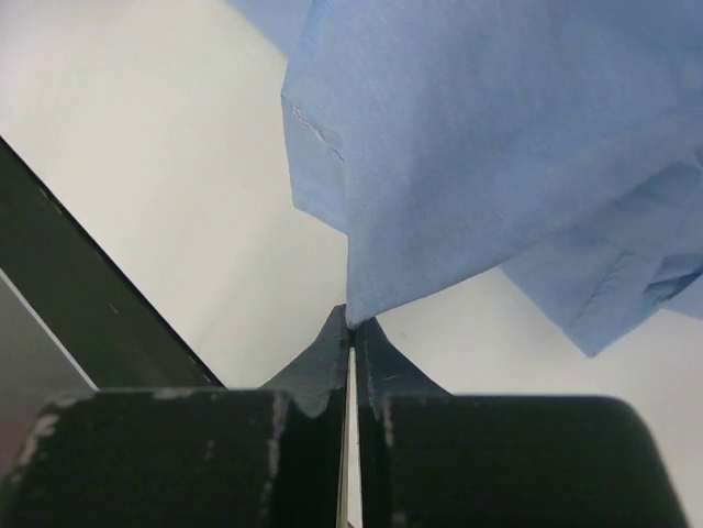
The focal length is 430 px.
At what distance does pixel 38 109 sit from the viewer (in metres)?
0.452

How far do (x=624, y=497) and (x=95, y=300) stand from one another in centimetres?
51.3

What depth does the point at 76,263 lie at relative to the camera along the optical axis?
45.4 centimetres

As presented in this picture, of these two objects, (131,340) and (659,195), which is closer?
(659,195)

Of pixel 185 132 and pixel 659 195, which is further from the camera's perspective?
pixel 185 132

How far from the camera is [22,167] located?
469 mm

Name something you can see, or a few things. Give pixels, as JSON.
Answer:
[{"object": "cloth", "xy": [483, 144]}]

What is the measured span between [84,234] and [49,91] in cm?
15.0

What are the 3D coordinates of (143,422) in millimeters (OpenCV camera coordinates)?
(-16, 13, 33)

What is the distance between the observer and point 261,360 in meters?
0.391

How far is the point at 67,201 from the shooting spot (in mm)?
453

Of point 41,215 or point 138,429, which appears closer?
point 138,429

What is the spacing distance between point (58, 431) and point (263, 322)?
0.360 meters

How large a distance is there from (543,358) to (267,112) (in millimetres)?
288

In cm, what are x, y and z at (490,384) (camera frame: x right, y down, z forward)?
(10.2, 9.3, 32.3)

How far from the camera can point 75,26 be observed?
0.422 m

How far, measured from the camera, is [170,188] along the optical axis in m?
0.404

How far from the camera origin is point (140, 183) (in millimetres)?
416
